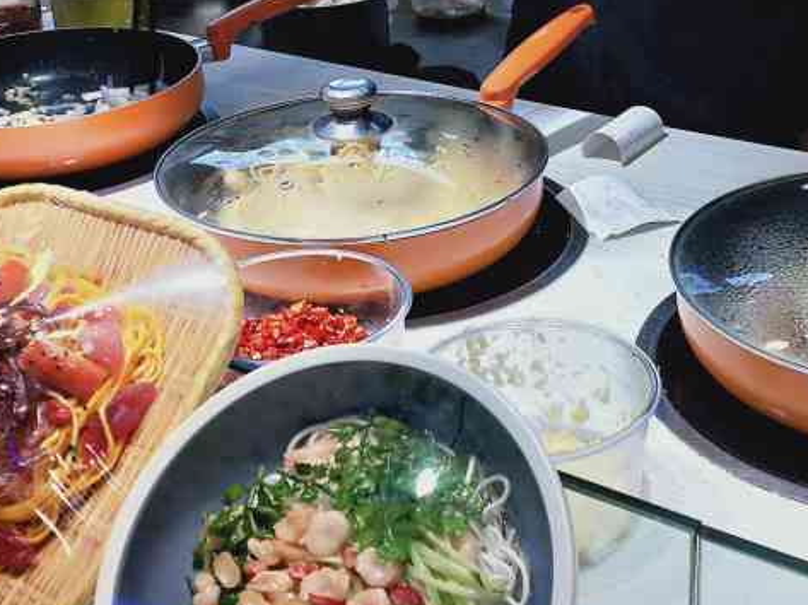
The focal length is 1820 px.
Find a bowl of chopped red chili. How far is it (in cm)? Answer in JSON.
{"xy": [323, 320], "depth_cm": 102.9}
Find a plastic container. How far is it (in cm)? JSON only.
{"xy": [573, 407], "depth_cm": 98.9}
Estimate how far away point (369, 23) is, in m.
1.612
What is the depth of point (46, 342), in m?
0.936
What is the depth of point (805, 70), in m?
1.684
